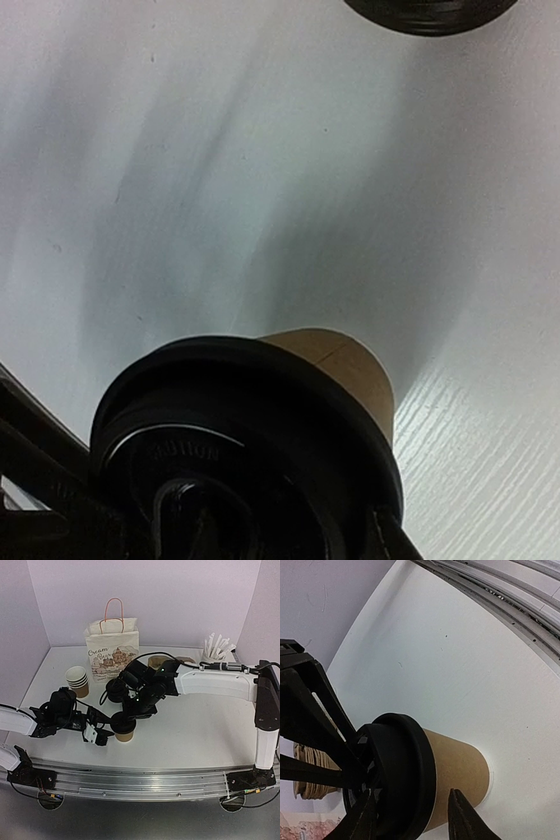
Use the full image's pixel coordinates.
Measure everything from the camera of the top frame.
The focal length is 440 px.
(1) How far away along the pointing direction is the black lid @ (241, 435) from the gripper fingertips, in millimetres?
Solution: 5 mm
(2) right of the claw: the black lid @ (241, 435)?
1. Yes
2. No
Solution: 2. No
